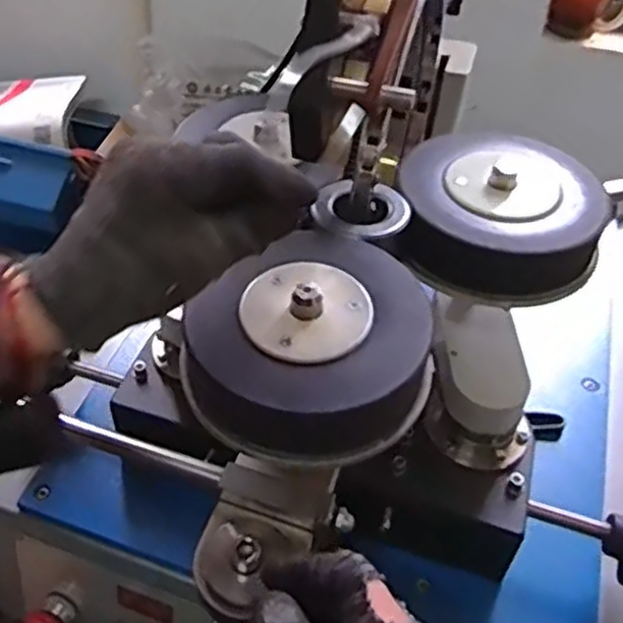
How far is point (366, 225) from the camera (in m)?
0.455
